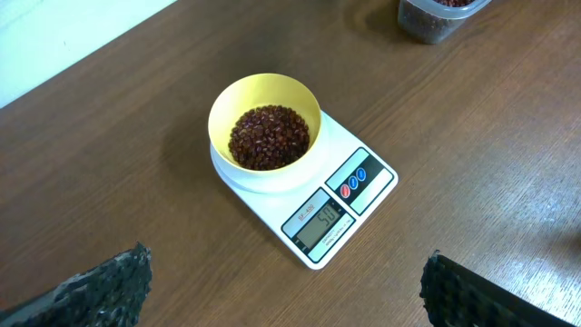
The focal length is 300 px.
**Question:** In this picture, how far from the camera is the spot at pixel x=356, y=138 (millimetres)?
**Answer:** 368 millimetres

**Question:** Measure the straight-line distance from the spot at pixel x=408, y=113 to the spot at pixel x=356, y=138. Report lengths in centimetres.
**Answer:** 9.7 centimetres

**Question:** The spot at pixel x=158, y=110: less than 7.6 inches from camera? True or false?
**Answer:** false

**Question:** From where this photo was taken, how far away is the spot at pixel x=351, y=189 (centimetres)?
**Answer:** 34.5 centimetres

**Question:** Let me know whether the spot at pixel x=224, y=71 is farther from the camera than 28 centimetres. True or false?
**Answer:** true

